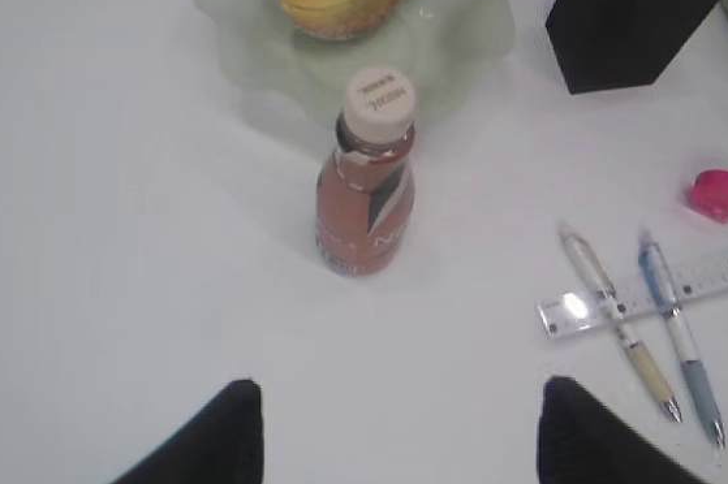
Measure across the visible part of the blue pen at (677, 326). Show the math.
True size ≈ 14.5 cm
Edges: (642, 235), (723, 446)
Apparent size = √((723 − 642)² + (446 − 235)²) = 226 px
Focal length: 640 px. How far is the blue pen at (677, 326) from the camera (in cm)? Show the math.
Distance from the camera = focal length × true size ÷ apparent size = 640 × 14.5 ÷ 226 = 41.1 cm
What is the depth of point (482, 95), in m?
0.484
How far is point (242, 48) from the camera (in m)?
0.441
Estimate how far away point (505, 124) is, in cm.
47.7
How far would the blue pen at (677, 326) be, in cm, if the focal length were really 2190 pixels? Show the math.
Distance from the camera = focal length × true size ÷ apparent size = 2190 × 14.5 ÷ 226 = 140.5 cm
